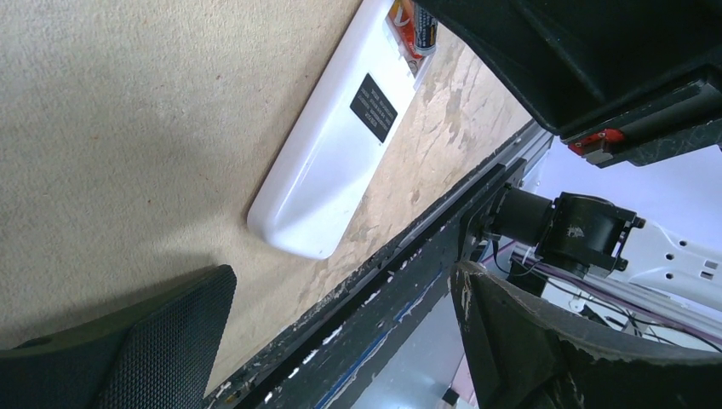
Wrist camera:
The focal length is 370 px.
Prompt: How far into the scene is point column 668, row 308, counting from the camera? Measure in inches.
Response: approximately 25.4 in

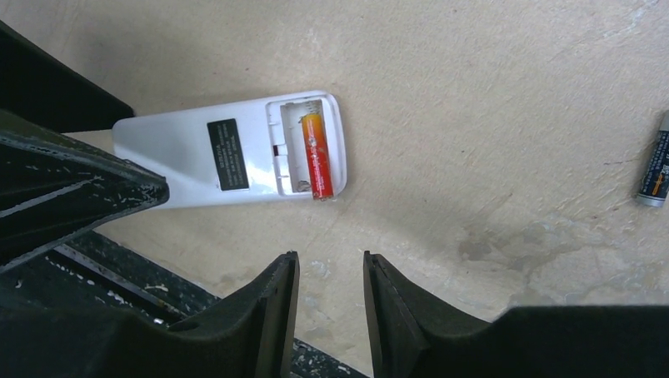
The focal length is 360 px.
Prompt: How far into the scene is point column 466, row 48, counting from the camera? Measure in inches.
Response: approximately 6.6 in

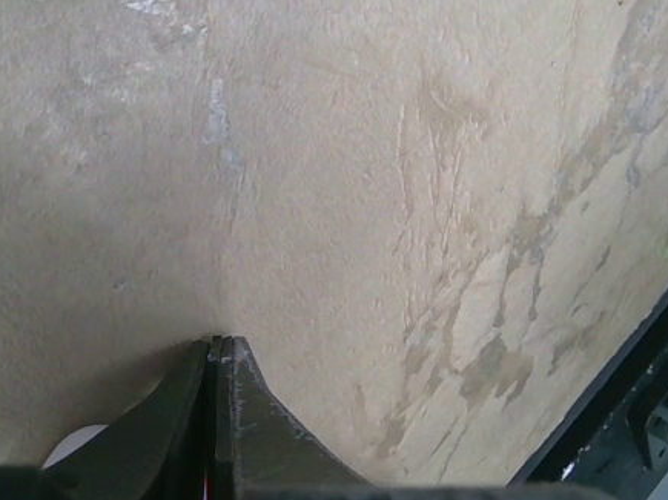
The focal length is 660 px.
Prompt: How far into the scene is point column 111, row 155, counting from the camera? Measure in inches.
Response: approximately 4.5 in

